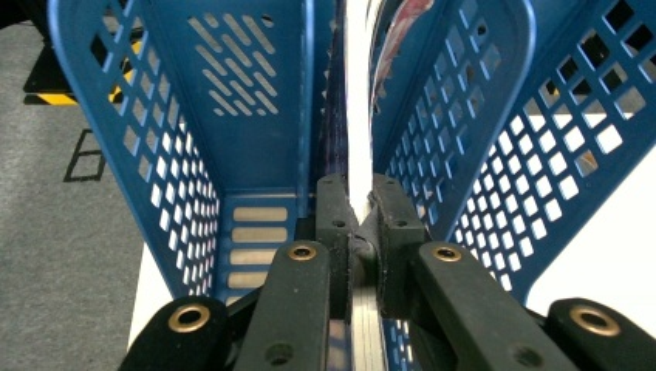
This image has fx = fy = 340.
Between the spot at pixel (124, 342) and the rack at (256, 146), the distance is 0.831 meters.
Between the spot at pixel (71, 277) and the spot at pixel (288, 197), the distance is 0.881 meters.
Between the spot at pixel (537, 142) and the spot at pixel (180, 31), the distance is 0.246 meters.
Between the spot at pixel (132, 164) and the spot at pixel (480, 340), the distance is 0.161 meters.
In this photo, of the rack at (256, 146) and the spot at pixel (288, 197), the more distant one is the spot at pixel (288, 197).
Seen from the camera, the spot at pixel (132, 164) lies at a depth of 0.158 meters.
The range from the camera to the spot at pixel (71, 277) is 0.916 meters.
